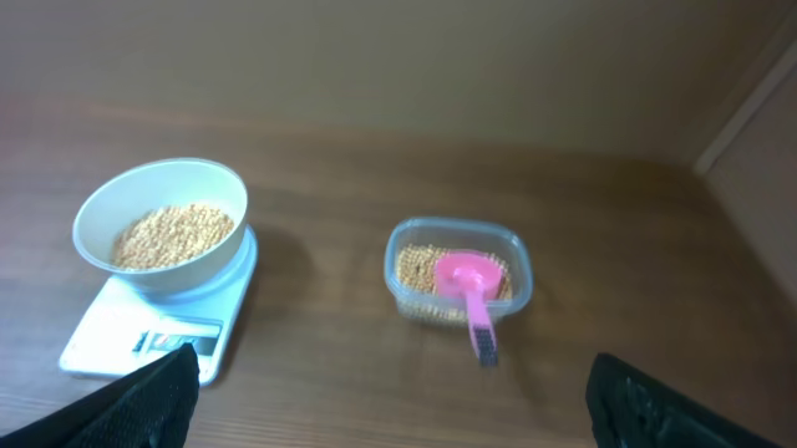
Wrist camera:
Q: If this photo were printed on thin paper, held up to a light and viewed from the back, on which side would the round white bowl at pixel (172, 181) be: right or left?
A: right
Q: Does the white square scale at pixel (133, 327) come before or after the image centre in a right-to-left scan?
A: after
